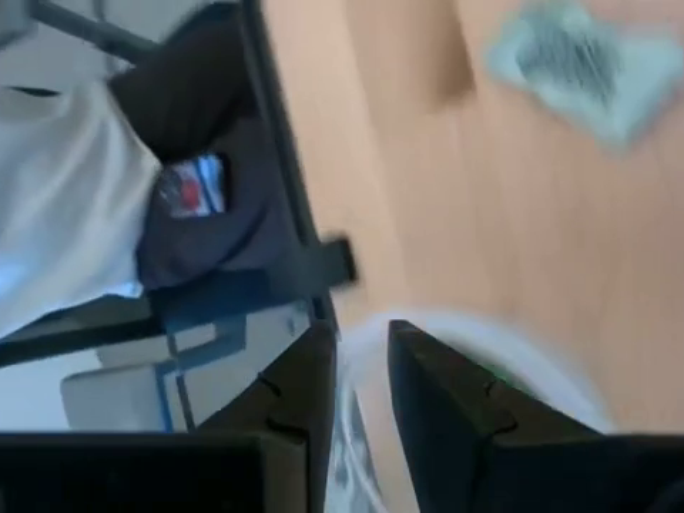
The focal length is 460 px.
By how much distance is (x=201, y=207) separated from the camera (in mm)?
574

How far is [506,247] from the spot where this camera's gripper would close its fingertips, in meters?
0.088

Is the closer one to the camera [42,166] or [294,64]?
[294,64]

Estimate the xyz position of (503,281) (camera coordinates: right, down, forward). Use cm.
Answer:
(6.0, 0.9, 17.6)

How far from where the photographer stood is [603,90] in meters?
0.144

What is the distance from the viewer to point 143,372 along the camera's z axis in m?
0.497

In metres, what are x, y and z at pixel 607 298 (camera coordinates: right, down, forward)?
(0.086, 0.014, 0.154)

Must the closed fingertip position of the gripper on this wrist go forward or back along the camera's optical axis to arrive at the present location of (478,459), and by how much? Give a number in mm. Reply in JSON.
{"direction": "back", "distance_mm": 48}

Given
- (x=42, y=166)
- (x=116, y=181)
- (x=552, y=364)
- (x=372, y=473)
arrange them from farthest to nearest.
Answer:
(x=116, y=181), (x=42, y=166), (x=372, y=473), (x=552, y=364)

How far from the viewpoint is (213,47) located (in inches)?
24.05

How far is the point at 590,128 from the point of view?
14.9 cm

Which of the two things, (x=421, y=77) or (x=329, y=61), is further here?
(x=329, y=61)

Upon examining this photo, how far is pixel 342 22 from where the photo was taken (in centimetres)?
20.1

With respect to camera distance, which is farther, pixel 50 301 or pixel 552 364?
pixel 50 301

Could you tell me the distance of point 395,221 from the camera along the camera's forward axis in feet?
0.663

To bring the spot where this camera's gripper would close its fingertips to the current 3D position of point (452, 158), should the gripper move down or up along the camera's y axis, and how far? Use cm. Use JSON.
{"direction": "up", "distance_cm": 5.7}

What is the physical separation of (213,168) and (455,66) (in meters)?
0.437

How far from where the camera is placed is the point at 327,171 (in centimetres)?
22.1

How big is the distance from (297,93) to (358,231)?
2.96 inches

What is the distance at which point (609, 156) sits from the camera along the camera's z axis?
147 millimetres

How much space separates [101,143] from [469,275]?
547mm

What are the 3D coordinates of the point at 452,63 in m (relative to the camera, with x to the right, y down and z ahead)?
(0.041, -0.072, 0.173)

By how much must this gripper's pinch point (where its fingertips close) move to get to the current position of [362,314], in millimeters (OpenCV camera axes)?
(6, 8, 114)

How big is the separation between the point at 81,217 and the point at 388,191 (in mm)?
483

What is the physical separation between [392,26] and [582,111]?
8.2 centimetres

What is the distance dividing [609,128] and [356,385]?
15.5cm

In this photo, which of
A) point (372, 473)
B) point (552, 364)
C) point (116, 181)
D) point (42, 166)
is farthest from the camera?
point (116, 181)
